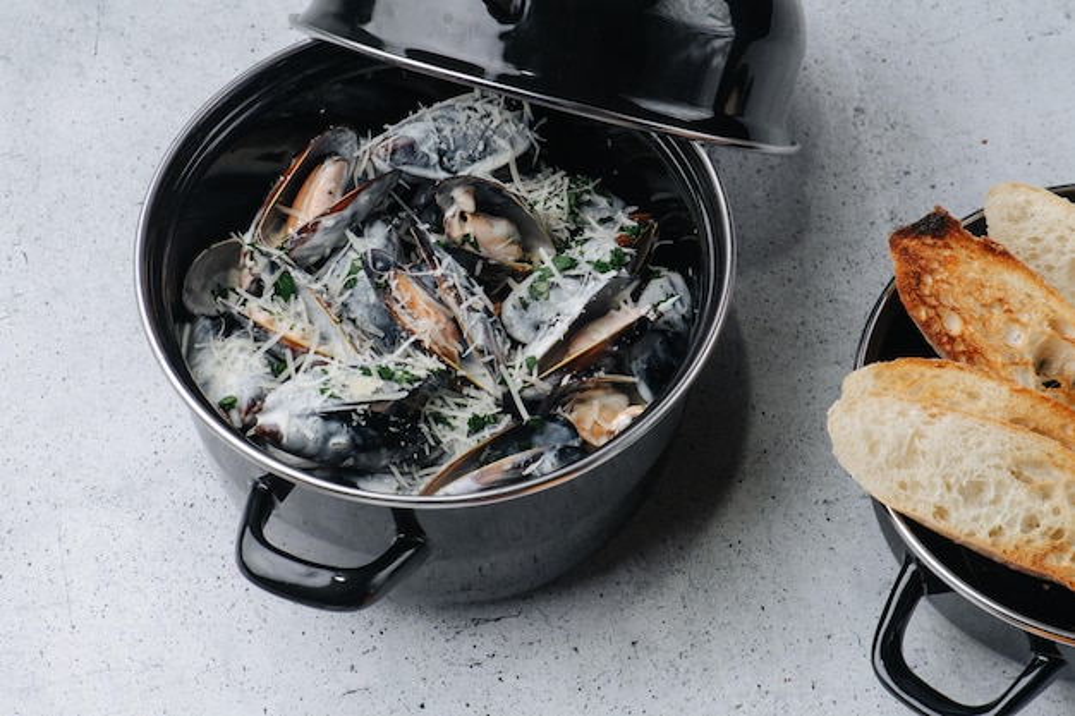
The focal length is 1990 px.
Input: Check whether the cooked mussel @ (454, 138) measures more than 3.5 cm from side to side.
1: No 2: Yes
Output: 1
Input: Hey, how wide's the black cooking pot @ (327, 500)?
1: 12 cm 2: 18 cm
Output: 2
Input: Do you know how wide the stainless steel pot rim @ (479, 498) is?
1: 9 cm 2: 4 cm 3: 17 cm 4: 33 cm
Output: 3
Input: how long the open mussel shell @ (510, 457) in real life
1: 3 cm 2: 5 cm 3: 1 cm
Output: 2
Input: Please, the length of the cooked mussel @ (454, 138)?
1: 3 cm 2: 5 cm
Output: 2
